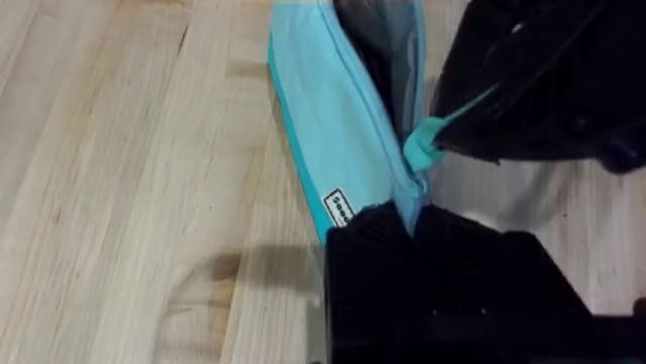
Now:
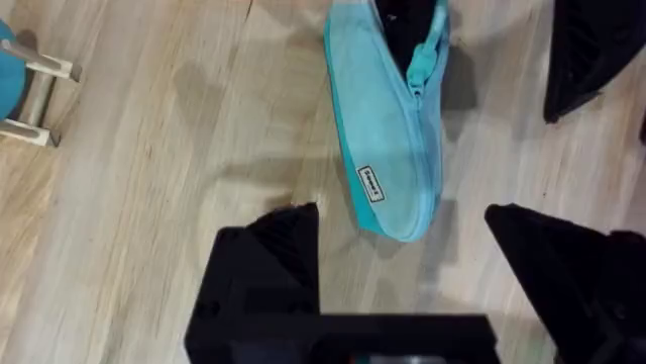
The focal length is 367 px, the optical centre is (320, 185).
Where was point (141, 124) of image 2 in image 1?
[49, 182]
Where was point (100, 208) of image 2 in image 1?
out of view
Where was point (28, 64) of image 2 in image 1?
out of view
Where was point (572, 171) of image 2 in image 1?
[593, 187]
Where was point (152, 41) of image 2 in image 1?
[69, 86]
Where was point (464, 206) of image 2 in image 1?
hidden
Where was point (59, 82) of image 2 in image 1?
out of view
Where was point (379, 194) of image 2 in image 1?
hidden
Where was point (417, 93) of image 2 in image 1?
moved
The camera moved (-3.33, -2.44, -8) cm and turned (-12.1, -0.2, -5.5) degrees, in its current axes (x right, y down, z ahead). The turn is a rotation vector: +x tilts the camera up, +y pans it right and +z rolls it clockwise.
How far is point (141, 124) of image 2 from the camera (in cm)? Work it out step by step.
In image 1: (49, 182)
Lens distortion: small
With the camera's turn undone = (49, 182) rotated by (12.1, 0.2, 5.5) degrees = (48, 76)
Shift in x = 48 - 141 = -93 px
Pixels from centre = 48 - 320 = -272 px
Depth = (focal length * move right - pixels from centre * move ahead) / shift = (367 * (-3.33) - (-272) * (-8)) / (-93) = (-1222.11 - 2176) / (-93) = -3398.11 / (-93) = 36.5 cm
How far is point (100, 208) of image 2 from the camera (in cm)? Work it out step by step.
In image 1: out of view, so can't triangulate
Depth ~ 35.9 cm
